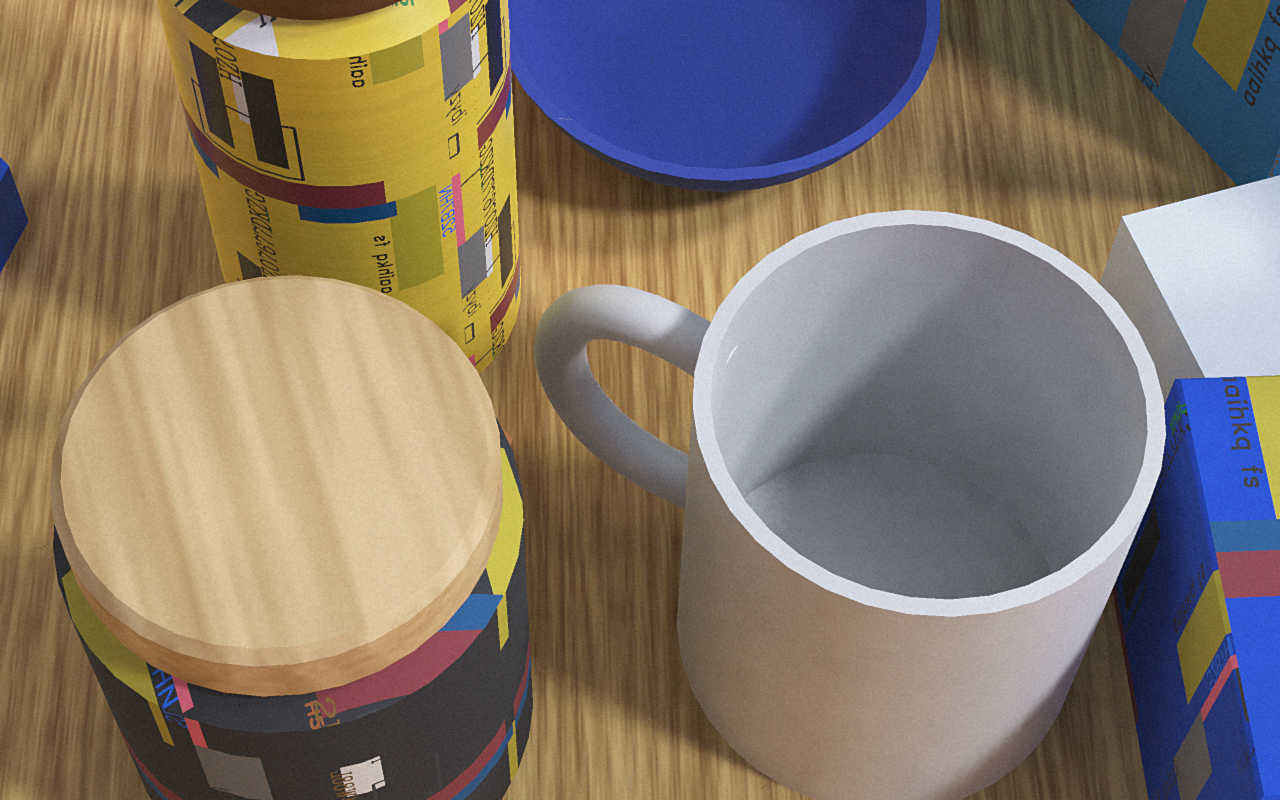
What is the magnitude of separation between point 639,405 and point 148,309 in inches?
4.22

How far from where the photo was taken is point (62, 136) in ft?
1.722

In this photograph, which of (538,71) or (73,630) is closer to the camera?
(73,630)

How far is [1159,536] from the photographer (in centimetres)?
43.2

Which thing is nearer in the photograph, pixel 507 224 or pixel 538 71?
pixel 507 224

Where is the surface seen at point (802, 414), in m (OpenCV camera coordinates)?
(0.032, 0.003, 0.461)

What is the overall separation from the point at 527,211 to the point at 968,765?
162 mm

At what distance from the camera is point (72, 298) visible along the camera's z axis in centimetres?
50.3

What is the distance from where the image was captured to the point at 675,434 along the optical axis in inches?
19.21

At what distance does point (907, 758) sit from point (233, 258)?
6.27 inches

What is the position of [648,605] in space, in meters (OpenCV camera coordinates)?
(0.002, 0.041, 0.468)

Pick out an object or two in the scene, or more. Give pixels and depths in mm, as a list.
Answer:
- jar [297,550]: 359 mm

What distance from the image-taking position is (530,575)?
0.471 m

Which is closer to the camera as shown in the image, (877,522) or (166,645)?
(166,645)

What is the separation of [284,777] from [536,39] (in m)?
0.201

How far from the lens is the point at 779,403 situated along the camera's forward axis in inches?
17.79

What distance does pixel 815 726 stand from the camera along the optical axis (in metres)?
0.420

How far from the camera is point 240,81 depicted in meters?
0.394
